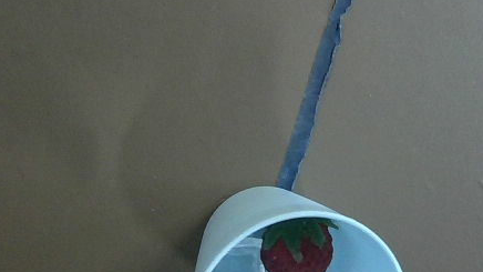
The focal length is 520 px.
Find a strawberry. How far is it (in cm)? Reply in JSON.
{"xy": [297, 247], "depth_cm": 22.4}
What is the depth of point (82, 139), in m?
0.23
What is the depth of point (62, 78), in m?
0.23
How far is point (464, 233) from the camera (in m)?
0.28
